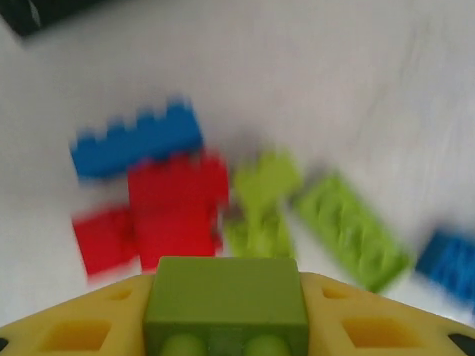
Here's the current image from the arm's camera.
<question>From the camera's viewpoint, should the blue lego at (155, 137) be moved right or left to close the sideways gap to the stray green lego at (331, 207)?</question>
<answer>right</answer>
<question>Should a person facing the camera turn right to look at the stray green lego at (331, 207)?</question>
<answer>no</answer>
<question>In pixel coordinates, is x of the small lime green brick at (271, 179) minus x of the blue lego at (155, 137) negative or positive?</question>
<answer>positive</answer>
